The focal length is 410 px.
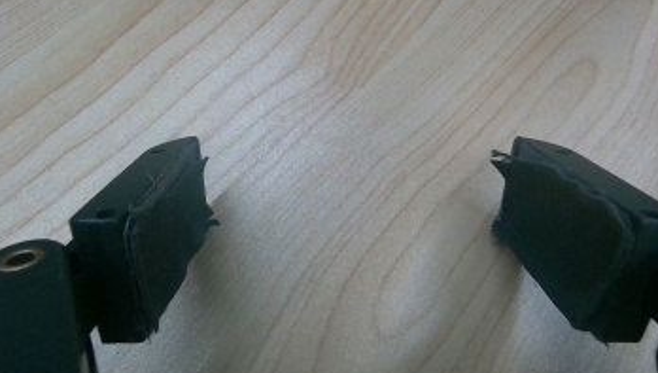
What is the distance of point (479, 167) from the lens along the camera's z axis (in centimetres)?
11.0

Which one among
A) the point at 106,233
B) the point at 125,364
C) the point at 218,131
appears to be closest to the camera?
the point at 106,233

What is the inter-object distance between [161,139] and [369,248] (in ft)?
0.209

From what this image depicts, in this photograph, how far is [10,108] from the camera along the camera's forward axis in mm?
116

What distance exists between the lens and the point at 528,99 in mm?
118

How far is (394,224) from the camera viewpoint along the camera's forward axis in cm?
10.4

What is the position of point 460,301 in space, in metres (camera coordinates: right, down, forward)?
(0.031, 0.027, 0.097)

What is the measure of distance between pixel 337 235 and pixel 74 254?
0.186 feet

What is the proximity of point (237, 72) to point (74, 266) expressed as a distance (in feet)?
0.243

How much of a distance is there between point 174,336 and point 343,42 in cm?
9.3

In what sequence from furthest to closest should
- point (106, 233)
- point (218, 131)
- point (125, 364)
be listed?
point (218, 131)
point (125, 364)
point (106, 233)

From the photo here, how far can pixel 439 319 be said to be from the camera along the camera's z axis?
0.096m

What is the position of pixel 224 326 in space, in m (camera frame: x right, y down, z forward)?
(-0.024, 0.032, 0.095)

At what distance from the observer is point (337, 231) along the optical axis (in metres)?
0.103

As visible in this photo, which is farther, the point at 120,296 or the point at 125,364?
the point at 125,364

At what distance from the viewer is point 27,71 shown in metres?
0.121

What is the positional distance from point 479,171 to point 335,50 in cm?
5.6

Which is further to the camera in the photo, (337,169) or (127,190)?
(337,169)

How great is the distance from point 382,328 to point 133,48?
0.109m

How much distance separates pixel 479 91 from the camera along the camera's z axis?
11.9 centimetres

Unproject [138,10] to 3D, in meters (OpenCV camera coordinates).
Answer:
(-0.062, -0.057, 0.130)

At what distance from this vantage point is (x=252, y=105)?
0.384 ft

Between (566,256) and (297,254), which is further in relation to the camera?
(297,254)
